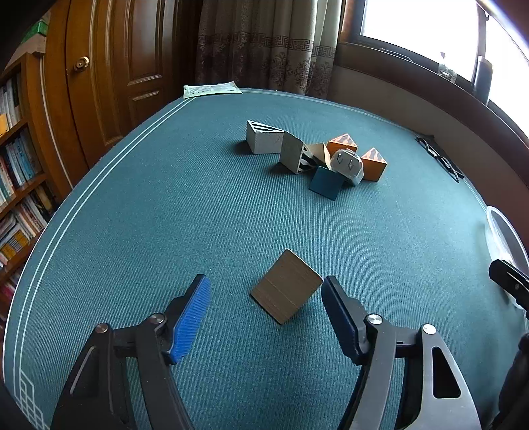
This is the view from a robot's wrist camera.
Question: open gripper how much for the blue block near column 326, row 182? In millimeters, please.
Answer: 29 millimeters.

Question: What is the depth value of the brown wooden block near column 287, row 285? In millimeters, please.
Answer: 112 millimeters.

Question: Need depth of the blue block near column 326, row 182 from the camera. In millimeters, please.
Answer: 191 millimeters.

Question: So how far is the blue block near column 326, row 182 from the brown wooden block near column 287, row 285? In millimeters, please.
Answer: 120 millimeters.

